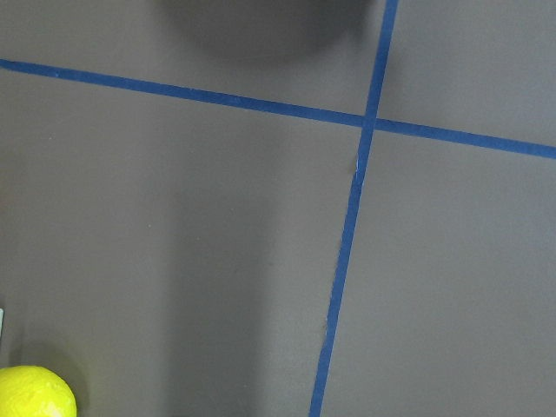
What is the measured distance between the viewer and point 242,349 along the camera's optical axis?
36.9 cm

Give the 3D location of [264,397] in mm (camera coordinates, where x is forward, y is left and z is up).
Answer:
(369, 13, -175)

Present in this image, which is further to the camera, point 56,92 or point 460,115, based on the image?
point 56,92

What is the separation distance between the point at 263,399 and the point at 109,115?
0.297 metres

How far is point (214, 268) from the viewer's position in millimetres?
368

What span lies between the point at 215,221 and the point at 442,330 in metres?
0.224

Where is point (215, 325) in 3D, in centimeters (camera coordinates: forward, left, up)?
(37.0, 5.9, -10.9)

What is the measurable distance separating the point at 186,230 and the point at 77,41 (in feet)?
0.657

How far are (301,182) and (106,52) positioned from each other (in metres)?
0.214

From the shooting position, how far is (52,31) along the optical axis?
1.208ft

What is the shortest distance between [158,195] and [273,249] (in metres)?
0.116

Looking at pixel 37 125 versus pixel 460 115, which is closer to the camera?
pixel 460 115

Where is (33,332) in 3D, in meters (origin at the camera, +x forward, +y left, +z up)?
(0.382, 0.234, -0.119)

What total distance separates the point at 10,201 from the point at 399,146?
362mm

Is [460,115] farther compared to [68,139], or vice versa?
[68,139]

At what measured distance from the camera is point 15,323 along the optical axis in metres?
0.382

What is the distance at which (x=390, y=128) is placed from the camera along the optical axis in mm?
351

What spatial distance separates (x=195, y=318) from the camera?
0.371 meters

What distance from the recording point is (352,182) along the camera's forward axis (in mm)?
356

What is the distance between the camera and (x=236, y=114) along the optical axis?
0.360m

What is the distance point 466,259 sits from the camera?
352mm
